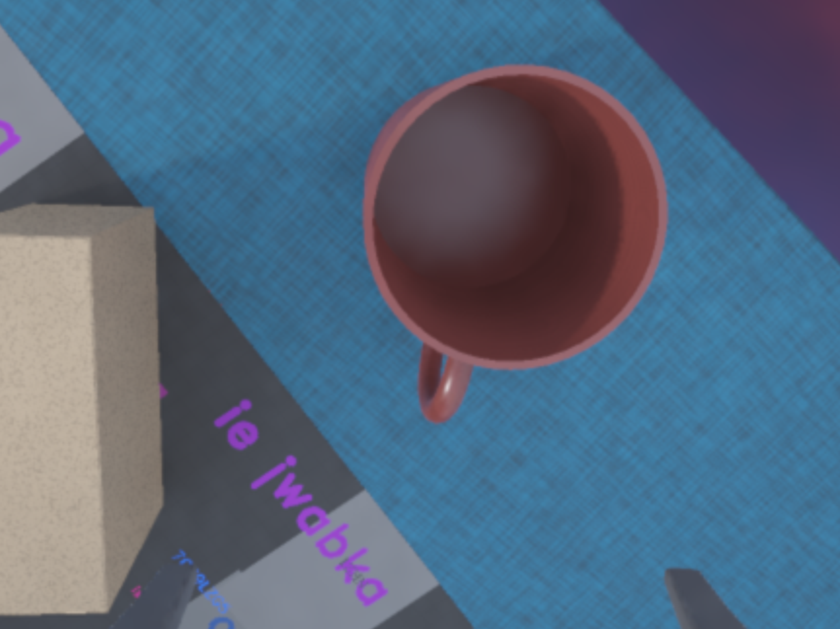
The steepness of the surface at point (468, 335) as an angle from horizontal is 90°.
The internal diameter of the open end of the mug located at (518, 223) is 9.4 cm.
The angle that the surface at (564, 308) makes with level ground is 90°.
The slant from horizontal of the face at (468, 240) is 0°.
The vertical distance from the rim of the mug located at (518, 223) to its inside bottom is 10.2 cm.
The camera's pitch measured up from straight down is 17°.
